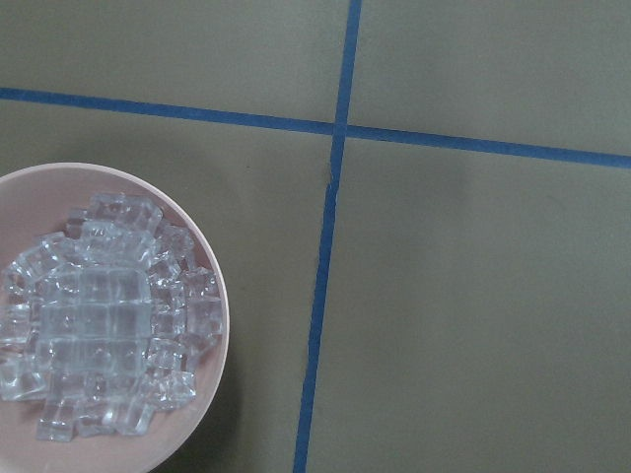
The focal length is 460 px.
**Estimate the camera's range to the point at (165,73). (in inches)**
about 15.0 inches

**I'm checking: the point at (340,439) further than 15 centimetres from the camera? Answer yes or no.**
yes

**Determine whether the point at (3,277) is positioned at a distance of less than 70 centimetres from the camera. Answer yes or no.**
yes

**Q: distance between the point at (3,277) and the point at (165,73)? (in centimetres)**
about 20.1 centimetres

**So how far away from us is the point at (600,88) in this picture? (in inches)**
about 14.8 inches

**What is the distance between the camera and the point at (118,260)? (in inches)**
about 12.4 inches

